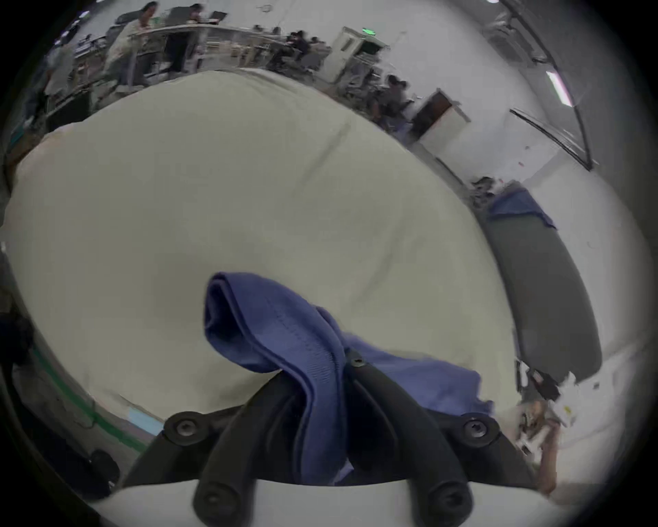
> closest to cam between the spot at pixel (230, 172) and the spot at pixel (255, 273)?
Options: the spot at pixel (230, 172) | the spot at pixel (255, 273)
the spot at pixel (255, 273)
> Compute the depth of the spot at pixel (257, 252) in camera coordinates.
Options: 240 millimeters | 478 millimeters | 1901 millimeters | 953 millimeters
240 millimeters
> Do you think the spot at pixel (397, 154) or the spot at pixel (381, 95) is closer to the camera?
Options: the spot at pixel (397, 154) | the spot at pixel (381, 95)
the spot at pixel (397, 154)
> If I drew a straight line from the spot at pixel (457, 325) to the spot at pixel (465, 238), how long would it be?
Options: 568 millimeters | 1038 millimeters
568 millimeters
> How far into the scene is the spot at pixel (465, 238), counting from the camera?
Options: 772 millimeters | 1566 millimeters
772 millimeters
